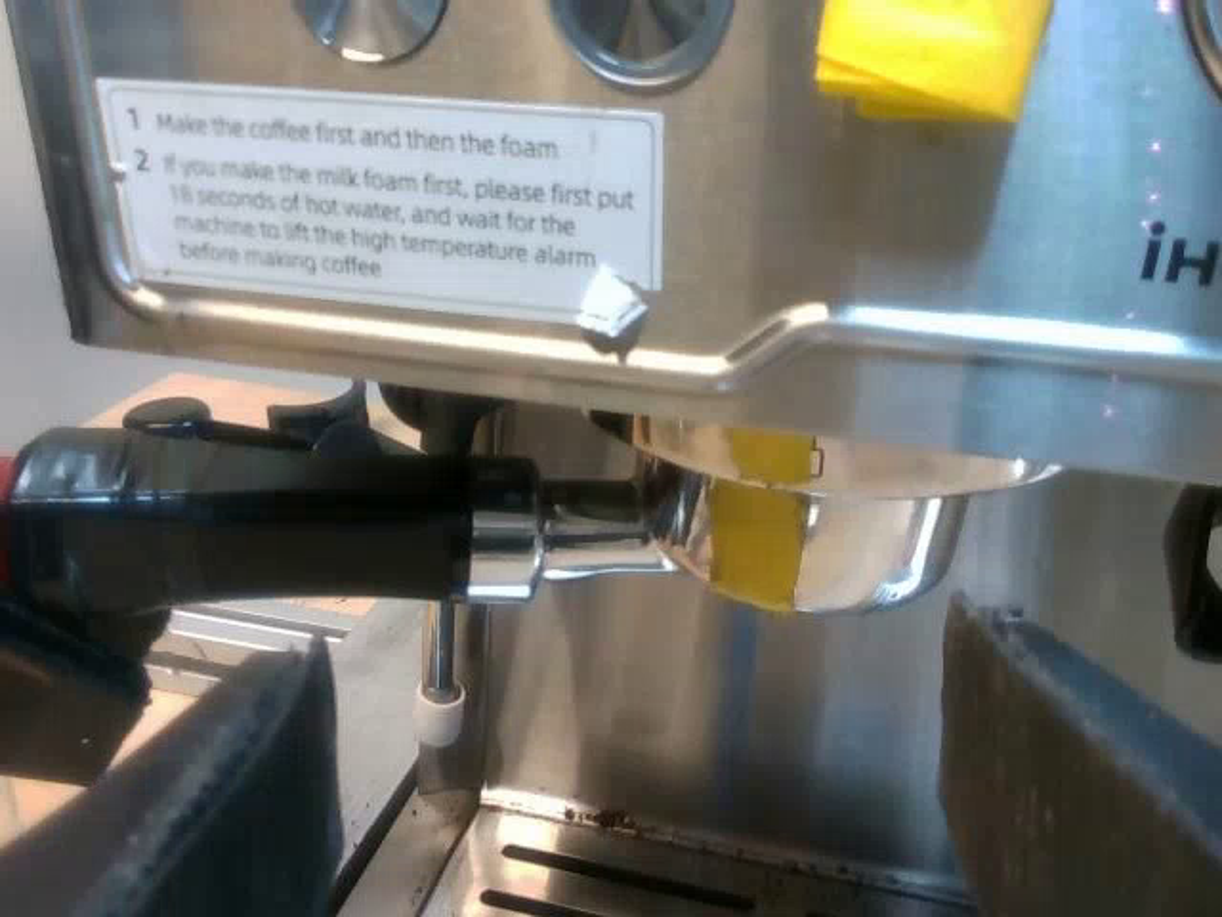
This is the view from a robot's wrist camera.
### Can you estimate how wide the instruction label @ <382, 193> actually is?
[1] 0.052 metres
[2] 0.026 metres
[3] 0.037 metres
[2]

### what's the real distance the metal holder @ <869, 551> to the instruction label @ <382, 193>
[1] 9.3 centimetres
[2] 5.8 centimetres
[1]

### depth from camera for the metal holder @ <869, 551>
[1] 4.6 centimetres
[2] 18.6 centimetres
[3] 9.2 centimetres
[2]

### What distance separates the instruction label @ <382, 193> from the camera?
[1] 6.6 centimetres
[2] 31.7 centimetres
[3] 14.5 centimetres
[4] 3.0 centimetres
[3]

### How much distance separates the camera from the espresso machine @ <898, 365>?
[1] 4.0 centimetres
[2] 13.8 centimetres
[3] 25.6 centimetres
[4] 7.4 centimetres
[2]

